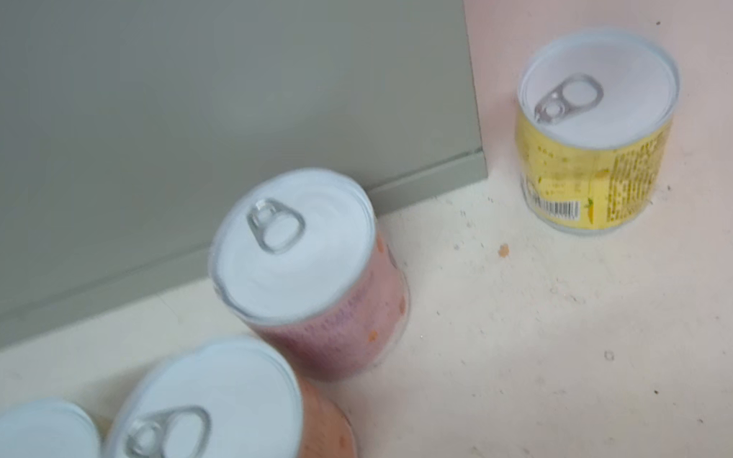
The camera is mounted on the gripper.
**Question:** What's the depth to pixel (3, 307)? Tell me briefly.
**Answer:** 30.4 cm, roughly.

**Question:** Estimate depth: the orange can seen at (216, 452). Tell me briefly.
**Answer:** Roughly 17.8 cm.

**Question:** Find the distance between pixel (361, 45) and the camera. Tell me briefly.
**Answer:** About 22.1 cm from the camera.

